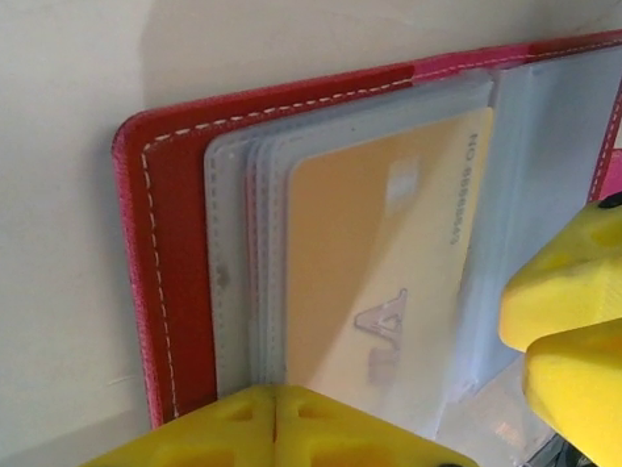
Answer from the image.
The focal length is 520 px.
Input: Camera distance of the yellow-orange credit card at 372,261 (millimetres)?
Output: roughly 103 millimetres
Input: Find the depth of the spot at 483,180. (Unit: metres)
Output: roughly 0.123 metres
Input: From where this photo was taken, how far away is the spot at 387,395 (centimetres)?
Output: roughly 13.1 centimetres
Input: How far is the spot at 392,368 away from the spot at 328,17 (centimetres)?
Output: roughly 8.3 centimetres
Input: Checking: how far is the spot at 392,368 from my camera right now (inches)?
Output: roughly 5.0 inches
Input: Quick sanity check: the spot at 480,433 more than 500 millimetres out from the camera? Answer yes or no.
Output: no
